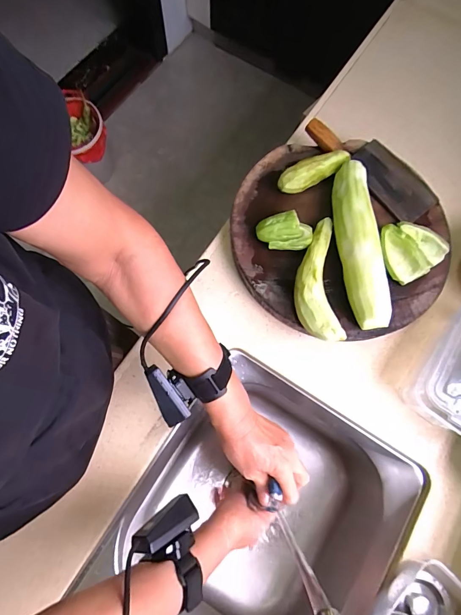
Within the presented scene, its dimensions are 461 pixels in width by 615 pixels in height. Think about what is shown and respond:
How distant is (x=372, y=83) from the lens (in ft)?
2.857

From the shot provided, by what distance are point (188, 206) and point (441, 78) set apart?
1.038m

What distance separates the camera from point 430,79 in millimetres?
921

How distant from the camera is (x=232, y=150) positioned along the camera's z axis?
1.628 meters

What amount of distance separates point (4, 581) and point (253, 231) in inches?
24.06

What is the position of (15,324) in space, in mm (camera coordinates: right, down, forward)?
(-136, 11, 212)

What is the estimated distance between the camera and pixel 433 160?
3.136 ft

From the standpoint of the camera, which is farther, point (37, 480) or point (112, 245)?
point (37, 480)

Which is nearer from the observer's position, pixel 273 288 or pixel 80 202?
pixel 80 202

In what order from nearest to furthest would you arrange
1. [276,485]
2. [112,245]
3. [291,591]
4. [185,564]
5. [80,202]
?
[80,202], [112,245], [185,564], [276,485], [291,591]

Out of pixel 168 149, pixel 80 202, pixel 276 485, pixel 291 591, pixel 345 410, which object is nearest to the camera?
pixel 80 202

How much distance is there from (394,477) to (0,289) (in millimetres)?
583

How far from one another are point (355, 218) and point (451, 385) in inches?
10.94

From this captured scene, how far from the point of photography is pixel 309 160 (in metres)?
0.566

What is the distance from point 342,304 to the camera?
0.539 metres

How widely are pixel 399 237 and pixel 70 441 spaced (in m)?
0.552

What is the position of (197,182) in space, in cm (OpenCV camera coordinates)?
(-15.5, -59.3, 158.8)

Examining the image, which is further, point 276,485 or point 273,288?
point 273,288

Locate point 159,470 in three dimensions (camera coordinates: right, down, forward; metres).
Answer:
(-0.113, 0.260, 0.534)

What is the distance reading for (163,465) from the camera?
53.7 cm

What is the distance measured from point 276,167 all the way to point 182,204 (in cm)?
107.1

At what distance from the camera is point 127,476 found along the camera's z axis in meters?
0.489

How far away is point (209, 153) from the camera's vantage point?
164.8 cm
